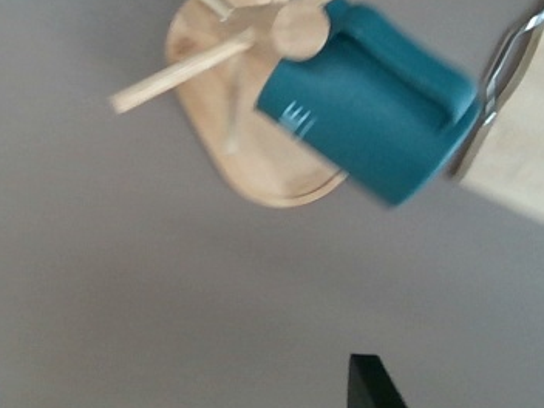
As the gripper's camera sees it, which way, up or down, to aim at the teal cup?
Answer:
up
Suppose you drive the end effector forward by 7 cm. Would you still come up short of the teal cup? (Y/N)
Answer:
Y
The teal cup sideways from the fingers: how far?
Answer:
9.2 cm right
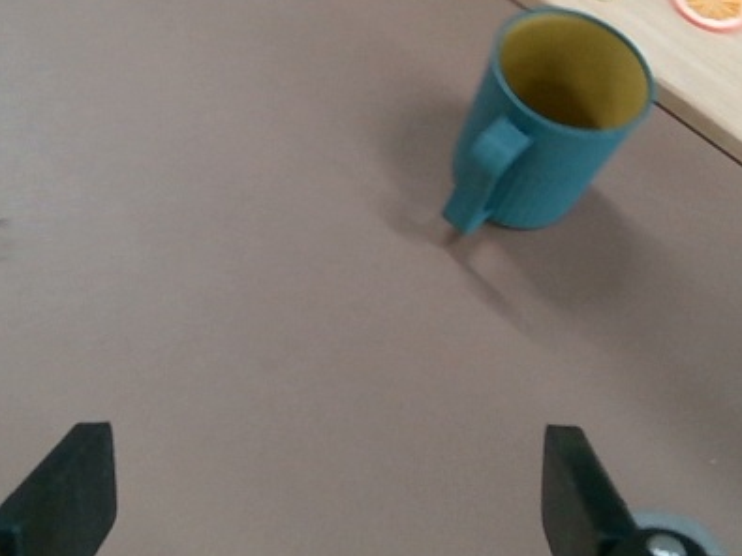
As the gripper's camera sees it, which way, up or down, to aim at the teal cup?
Answer:
up
Suppose you drive the end effector forward by 50 cm. Would you still come up short of the teal cup? (Y/N)
Answer:
N
The teal cup sideways from the fingers: how far?
Answer:
11.5 cm right
